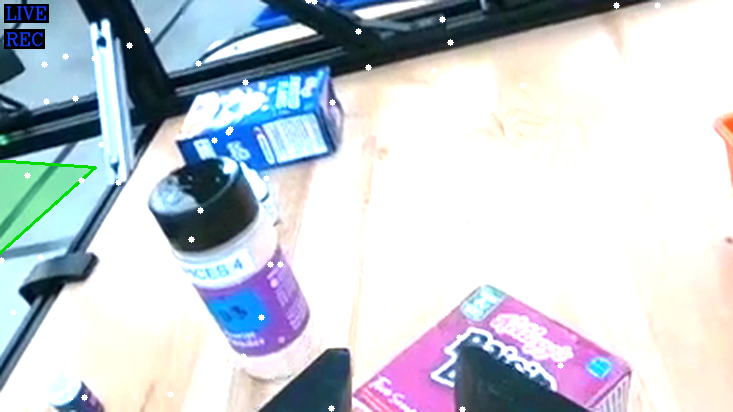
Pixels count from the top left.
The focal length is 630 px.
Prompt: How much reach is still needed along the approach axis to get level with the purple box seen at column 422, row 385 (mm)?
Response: 113 mm.

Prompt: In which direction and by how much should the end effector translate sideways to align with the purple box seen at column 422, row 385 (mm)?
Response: 21 mm to the right.

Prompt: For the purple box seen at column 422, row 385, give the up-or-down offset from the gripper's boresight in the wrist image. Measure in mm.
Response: 73 mm down.

